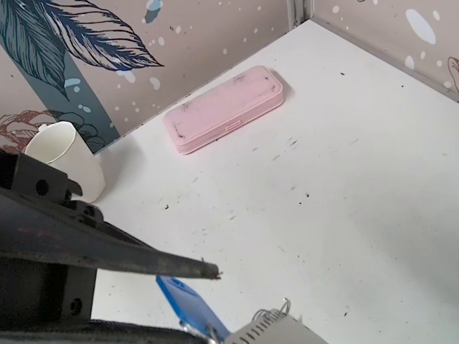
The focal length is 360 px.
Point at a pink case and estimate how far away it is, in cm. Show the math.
Position in the image: (251, 93)
Endpoints: (170, 137), (278, 79)
Size in the image = √((278 − 170)² + (137 − 79)²) = 123 px
Real size ≈ 20.4 cm
Distance from the camera = focal length × real size / size in the image = 360 × 20.4 / 123 = 59.7 cm
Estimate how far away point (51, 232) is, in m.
0.12
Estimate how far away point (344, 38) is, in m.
0.70
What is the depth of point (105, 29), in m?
0.62
